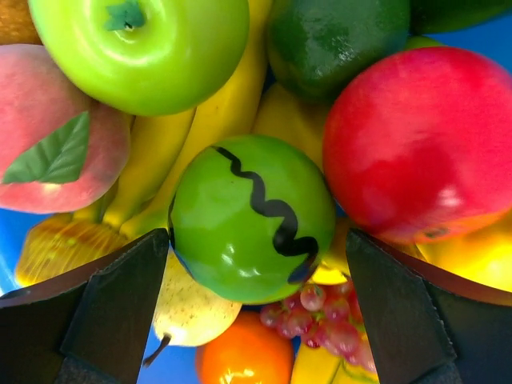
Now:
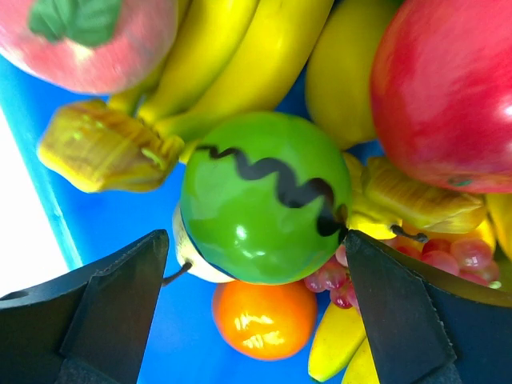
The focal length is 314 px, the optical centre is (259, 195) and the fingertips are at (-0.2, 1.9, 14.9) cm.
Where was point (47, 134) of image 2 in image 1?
[22, 259]
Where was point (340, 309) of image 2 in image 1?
[311, 350]
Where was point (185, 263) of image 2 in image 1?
[163, 338]
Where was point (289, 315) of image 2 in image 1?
[268, 363]
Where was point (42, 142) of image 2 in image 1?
[18, 267]
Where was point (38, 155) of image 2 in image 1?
[15, 280]
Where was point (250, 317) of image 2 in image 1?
[232, 373]
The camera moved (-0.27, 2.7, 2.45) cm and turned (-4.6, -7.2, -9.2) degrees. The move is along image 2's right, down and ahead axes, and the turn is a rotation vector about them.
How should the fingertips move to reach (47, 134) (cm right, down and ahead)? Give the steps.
In image 1: (22, 259)
Lens distortion: small
Without the rotation = (22, 259) rotated by (4.6, 7.2, 9.2) degrees = (76, 197)
Disparity in y = 197 − 134 = 63 px
Pixels from centre = 197 − 195 = 2 px
Depth = (focal length × move down − pixels from centre × move ahead) / disparity = (314 × 2.7 − 2 × 2.45) / 63 = (847.8 − 4.9) / 63 = 842.9 / 63 = 13.4 cm
Right of the camera ≈ -9.2 cm
Down from the camera ≈ -2.6 cm
Offset = (right, down, depth) − fingertips = (-9.2, -2.6, 13.4) − (-0.2, 1.9, 14.9) = (-9.0, -4.5, -1.5) cm
Is that point where the fingertips would close? no
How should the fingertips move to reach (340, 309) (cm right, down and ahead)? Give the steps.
In image 1: (311, 350)
Lens distortion: small
Without the rotation = (311, 350) rotated by (4.6, 7.2, 9.2) degrees = (326, 332)
Disparity in y = 332 − 309 = 23 px
Pixels from centre = 332 − 195 = 137 px
Depth = (focal length × move down − pixels from centre × move ahead) / disparity = (314 × 2.7 − 137 × 2.45) / 23 = (847.8 − 335.65) / 23 = 512.15 / 23 = 22.3 cm
Right of the camera = (x − centre x) × depth / focal length = (340 − 259) × 22.3 / 314 = 5.8 cm
Down from the camera = (y − centre y) × depth / focal length = (309 − 195) × 22.3 / 314 = 8.1 cm
Offset = (right, down, depth) − fingertips = (5.8, 8.1, 22.3) − (-0.2, 1.9, 14.9) = (6.0, 6.2, 7.4) cm
Is that point where the fingertips would close? no
